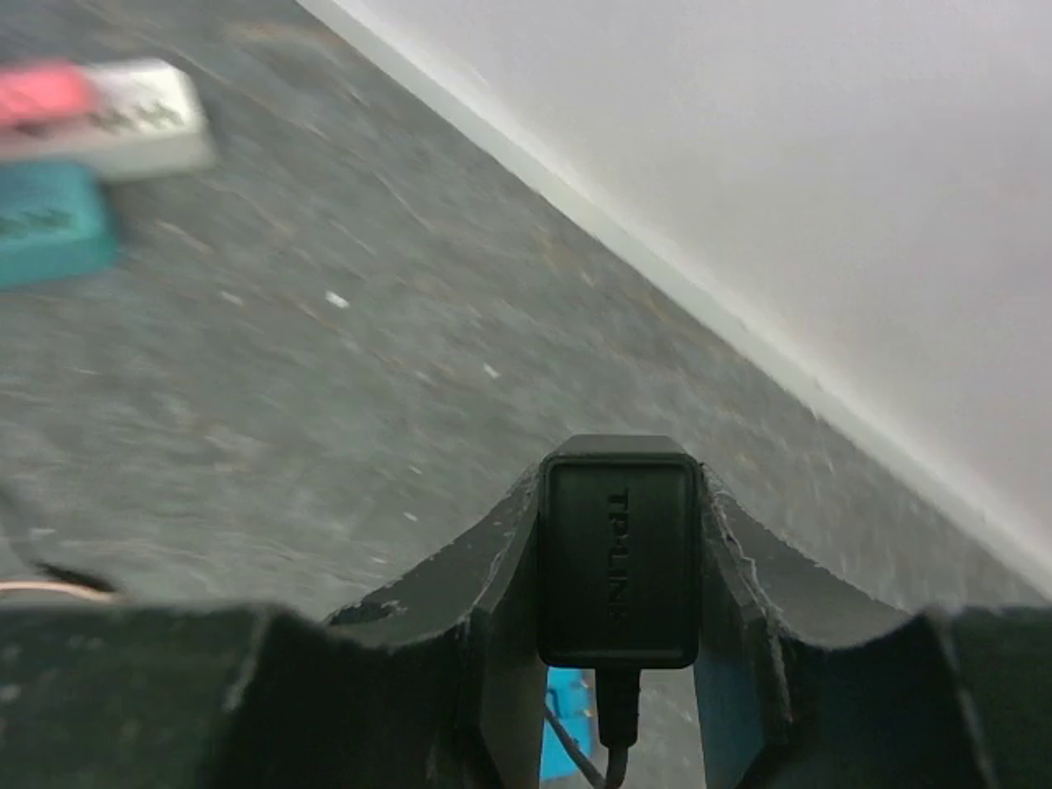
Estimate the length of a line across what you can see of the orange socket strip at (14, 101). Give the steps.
True span ~ 2.7 cm
Edge pixels: (10, 68), (18, 123)
Span in the image = sqrt((18 - 10)**2 + (123 - 68)**2) = 56 px
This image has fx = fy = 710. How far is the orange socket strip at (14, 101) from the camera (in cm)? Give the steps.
Distance = focal length * true span / span in the image = 710 * 2.7 / 56 = 34.2 cm
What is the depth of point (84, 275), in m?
0.377
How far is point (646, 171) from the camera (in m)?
0.455
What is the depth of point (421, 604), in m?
0.076
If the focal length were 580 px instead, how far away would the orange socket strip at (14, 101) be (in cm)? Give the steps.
Distance = focal length * true span / span in the image = 580 * 2.7 / 56 = 28.0 cm
